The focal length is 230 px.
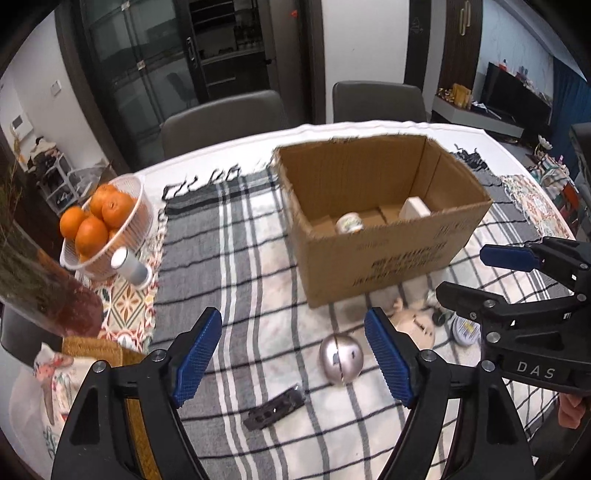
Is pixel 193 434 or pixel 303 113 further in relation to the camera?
pixel 303 113

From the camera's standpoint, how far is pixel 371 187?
32.7 centimetres

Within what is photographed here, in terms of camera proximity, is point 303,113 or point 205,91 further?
point 303,113

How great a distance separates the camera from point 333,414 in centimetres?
21.6

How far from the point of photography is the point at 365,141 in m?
0.259

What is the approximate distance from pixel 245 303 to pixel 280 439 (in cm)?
19.0

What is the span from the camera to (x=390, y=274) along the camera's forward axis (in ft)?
0.841

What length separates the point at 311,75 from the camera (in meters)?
1.117

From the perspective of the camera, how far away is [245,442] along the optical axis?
0.199m

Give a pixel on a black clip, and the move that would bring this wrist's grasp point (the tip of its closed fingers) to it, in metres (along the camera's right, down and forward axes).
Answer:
[274, 408], offset (-0.019, 0.134, 0.071)

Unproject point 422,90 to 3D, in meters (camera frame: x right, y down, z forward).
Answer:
(1.684, -2.089, 2.032)

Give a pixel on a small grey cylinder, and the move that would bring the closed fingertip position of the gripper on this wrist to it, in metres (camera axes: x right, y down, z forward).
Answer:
(129, 267), offset (-0.258, -0.008, 0.162)

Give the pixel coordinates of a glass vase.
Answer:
(44, 292)

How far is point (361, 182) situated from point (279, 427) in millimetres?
348

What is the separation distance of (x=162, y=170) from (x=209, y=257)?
1.234 feet

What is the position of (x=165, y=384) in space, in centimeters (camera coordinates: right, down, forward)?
(-4.6, 4.8, 6.3)

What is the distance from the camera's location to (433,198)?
11.83 inches

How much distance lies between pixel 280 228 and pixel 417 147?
25.6 cm

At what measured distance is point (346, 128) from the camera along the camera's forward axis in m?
0.561

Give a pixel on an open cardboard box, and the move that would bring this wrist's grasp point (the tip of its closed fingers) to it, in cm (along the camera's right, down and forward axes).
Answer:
(384, 254), offset (8.9, -3.1, 7.8)

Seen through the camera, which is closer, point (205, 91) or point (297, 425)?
point (297, 425)
